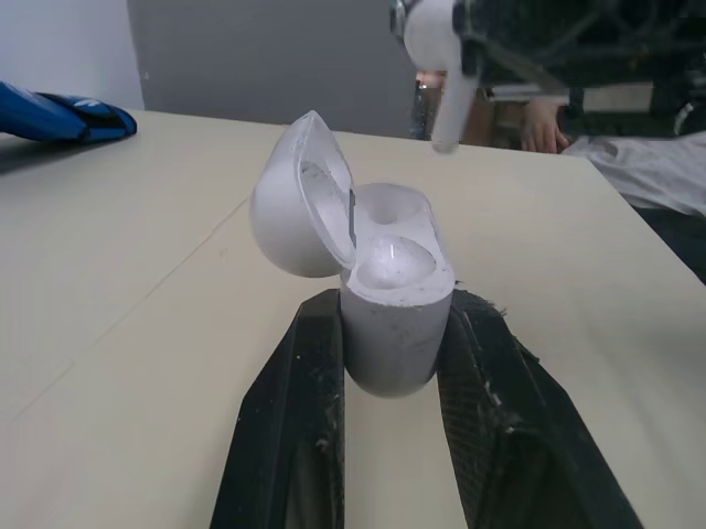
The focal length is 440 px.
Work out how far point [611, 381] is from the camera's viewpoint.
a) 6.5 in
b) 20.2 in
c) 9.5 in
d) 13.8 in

c

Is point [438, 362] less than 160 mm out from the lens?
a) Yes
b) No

a

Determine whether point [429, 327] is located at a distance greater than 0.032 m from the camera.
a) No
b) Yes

b

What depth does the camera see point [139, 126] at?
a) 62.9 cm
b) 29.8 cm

a

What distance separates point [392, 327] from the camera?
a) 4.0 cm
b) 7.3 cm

b

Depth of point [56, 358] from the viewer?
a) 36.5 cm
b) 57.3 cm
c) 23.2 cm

c

